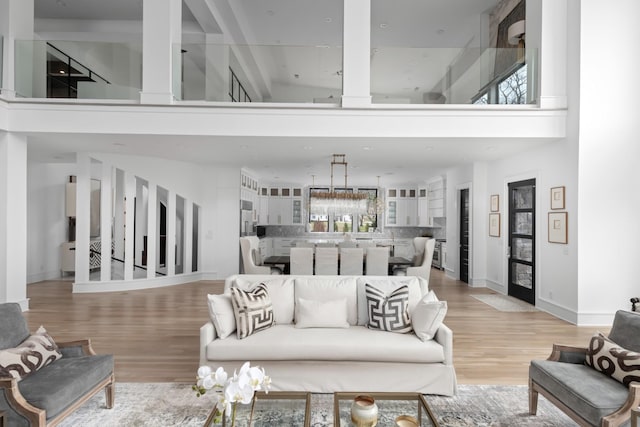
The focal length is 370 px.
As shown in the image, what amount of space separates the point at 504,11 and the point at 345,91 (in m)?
3.64

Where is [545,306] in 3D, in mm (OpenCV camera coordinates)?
(3385, 1396, 5566)

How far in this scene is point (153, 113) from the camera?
517cm

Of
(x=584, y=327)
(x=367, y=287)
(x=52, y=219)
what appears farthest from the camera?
(x=52, y=219)

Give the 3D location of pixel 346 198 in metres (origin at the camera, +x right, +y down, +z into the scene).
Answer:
(0.55, -0.31, 7.66)

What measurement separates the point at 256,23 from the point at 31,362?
683cm

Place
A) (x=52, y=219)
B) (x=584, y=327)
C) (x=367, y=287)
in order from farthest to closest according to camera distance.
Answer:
(x=52, y=219)
(x=584, y=327)
(x=367, y=287)

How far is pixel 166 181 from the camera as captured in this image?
7555mm

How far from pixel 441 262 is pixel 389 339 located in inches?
299

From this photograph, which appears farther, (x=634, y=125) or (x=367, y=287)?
(x=634, y=125)

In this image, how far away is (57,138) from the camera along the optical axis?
219 inches

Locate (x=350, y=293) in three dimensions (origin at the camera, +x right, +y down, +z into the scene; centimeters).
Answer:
(28, 73, 339)

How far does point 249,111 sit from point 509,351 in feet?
14.2

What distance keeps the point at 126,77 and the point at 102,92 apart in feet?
1.28

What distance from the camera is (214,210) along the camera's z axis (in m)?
8.31

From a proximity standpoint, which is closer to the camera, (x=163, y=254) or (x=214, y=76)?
(x=214, y=76)

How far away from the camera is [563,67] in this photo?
5.14m

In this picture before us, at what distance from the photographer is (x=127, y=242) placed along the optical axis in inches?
273

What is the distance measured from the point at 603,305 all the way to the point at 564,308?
0.44 metres

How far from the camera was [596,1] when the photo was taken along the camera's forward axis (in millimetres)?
4844

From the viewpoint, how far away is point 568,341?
4.21 meters

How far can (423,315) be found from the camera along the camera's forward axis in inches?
116

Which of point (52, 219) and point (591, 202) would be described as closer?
point (591, 202)
